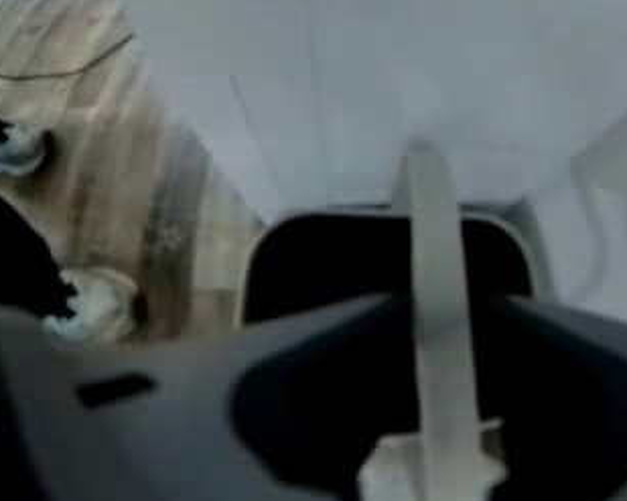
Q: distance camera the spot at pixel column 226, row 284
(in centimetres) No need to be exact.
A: 50 cm
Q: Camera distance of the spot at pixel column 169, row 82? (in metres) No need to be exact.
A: 0.13 m
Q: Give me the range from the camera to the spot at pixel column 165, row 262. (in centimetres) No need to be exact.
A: 51 cm
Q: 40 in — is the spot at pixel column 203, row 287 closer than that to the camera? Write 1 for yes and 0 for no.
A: 1
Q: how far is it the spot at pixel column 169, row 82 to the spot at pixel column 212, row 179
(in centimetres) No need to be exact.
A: 42 cm
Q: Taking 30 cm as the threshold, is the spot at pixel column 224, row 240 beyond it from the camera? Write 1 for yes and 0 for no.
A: 1
